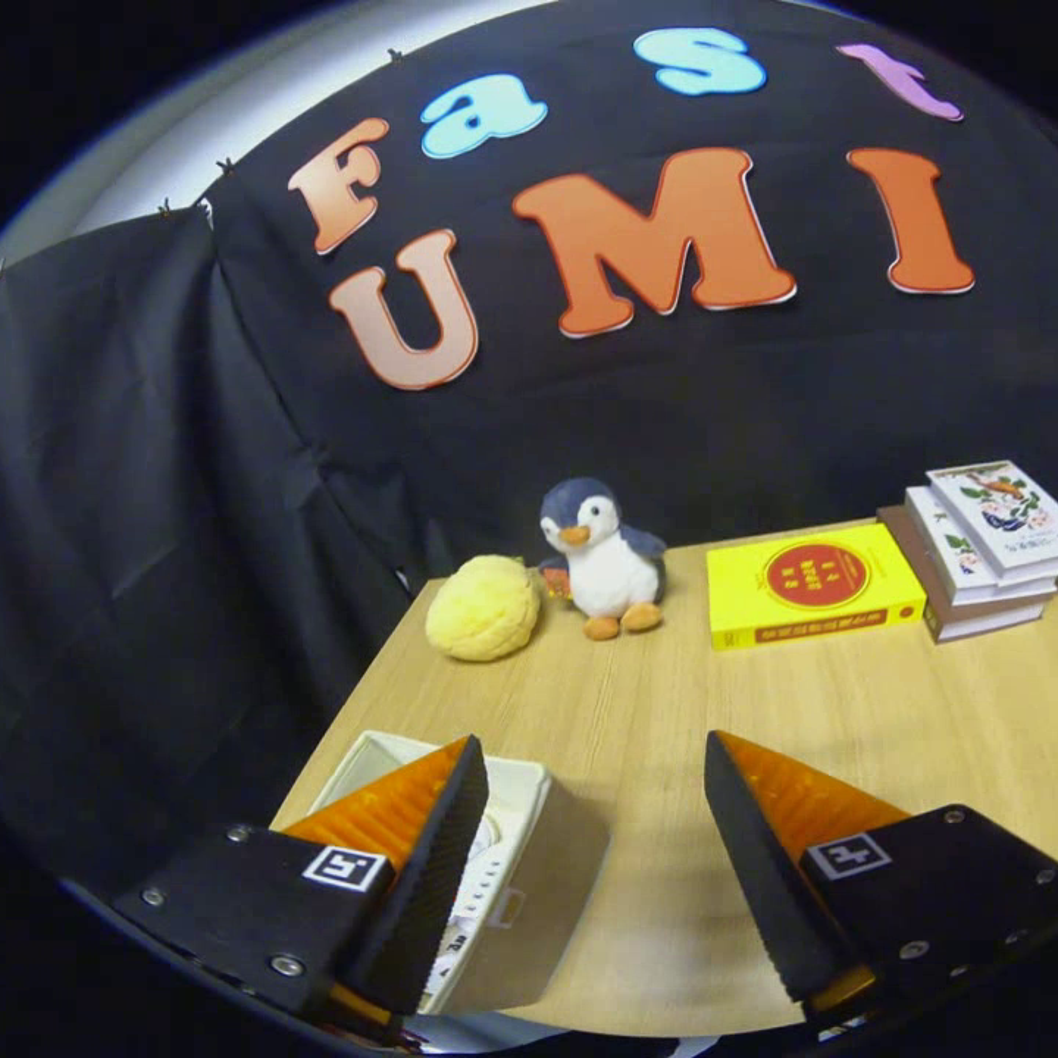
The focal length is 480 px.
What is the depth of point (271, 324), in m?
0.824
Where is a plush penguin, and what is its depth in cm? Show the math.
Location: (600, 559)
Edges: (561, 585), (644, 531)
Span in pixels = √((644 − 561)² + (585 − 531)²) = 99 px
Real span ≈ 13.8 cm
Distance from the camera = focal length × real span ÷ span in pixels = 480 × 13.8 ÷ 99 = 66.9 cm
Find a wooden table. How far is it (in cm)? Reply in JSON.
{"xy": [952, 735], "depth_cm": 33.7}
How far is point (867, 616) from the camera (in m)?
0.489
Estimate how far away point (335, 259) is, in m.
0.696
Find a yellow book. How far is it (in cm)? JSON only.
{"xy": [813, 585], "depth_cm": 55.0}
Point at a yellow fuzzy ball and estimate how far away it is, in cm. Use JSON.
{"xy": [482, 607], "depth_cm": 62.8}
